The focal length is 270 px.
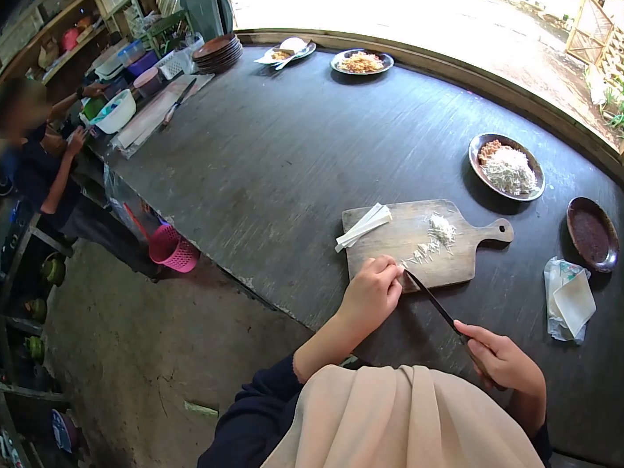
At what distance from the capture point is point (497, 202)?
44.3cm

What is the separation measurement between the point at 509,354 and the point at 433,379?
0.390 feet

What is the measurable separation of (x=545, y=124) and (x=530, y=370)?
713 millimetres

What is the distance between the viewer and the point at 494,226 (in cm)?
41.5

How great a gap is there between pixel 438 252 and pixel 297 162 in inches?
13.44

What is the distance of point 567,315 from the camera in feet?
1.012

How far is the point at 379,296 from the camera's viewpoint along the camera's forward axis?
34.9cm

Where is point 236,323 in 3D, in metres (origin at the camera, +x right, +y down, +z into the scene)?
(-0.427, 0.485, 1.406)

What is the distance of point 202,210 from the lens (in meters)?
0.568

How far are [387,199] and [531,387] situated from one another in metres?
0.403

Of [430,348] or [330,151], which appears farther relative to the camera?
[330,151]

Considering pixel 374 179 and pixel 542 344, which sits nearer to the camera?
pixel 542 344

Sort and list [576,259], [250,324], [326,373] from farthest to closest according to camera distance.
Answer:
[250,324]
[576,259]
[326,373]

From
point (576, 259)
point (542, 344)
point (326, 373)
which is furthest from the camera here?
point (576, 259)

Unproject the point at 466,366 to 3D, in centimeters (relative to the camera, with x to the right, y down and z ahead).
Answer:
(24.0, 20.9, 33.8)

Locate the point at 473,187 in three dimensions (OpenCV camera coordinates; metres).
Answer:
(0.319, -0.100, 0.470)

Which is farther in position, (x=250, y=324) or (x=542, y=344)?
(x=250, y=324)

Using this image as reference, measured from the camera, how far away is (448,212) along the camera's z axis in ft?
1.452

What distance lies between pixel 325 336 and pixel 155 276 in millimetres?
1667

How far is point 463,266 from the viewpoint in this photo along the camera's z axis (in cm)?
39.6

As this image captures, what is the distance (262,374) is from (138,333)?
161.3 cm

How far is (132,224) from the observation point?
1288mm

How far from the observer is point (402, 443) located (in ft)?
0.527
